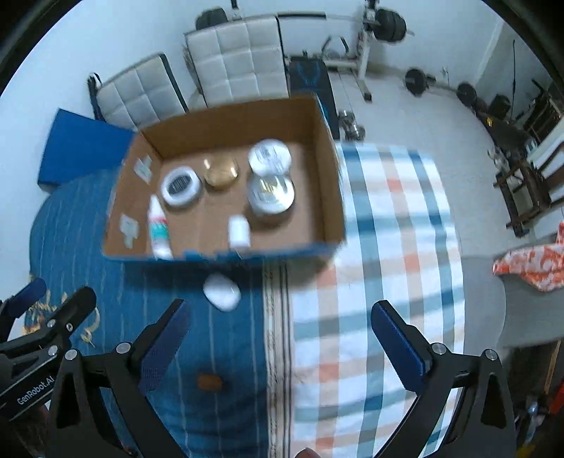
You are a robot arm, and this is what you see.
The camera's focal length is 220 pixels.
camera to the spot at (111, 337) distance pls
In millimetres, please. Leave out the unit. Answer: 308
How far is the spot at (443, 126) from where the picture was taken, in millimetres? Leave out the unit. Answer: 1317
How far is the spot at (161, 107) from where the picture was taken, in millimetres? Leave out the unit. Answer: 716
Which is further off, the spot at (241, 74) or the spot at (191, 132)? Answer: spot at (241, 74)
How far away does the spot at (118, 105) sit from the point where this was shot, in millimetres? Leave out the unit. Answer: 621
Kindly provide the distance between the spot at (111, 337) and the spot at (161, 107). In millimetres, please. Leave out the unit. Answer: 891
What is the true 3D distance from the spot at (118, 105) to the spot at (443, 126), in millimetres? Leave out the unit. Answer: 2303
